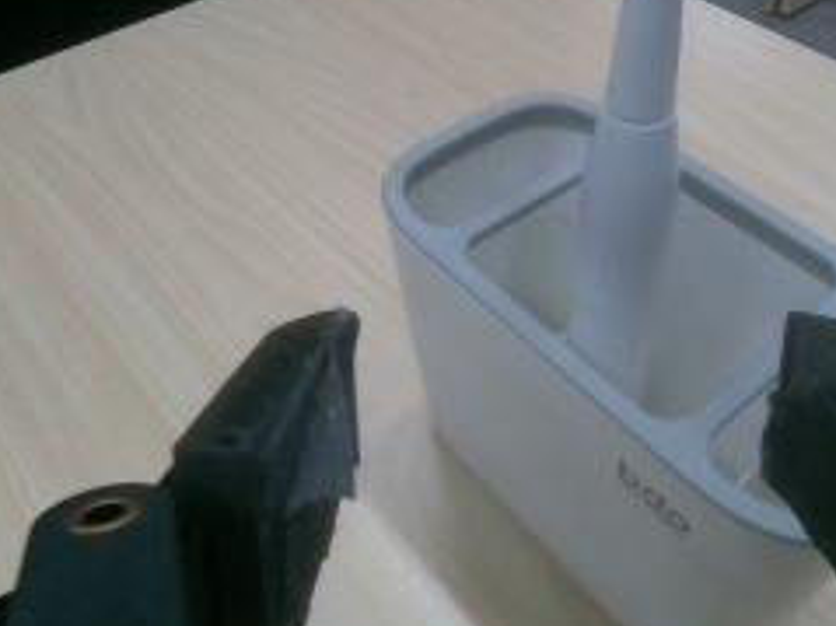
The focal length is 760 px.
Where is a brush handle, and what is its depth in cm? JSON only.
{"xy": [631, 190], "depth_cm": 17.1}
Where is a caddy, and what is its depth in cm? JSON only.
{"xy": [543, 431], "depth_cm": 19.3}
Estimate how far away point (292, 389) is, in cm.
7.6
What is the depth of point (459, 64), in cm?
44.2
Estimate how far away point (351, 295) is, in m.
0.328
